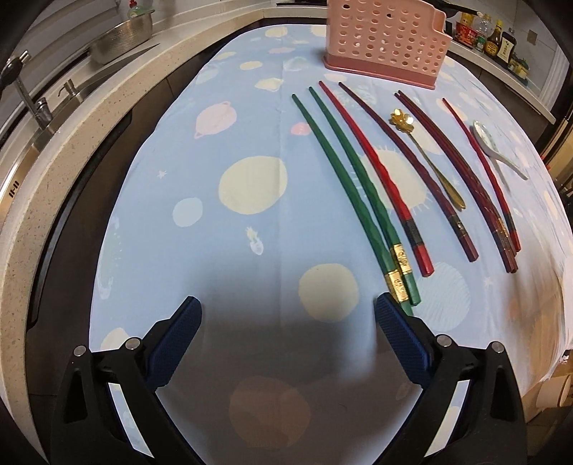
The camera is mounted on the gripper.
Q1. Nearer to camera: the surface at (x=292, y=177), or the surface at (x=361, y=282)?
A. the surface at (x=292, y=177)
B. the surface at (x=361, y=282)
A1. B

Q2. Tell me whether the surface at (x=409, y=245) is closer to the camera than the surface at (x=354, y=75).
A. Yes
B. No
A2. A

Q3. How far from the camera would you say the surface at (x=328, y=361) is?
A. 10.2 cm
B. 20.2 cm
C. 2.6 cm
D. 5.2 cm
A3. A

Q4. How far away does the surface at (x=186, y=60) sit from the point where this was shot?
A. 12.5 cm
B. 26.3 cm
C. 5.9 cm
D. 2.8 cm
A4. B

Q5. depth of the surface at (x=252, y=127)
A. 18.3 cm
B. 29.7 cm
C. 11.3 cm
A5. A

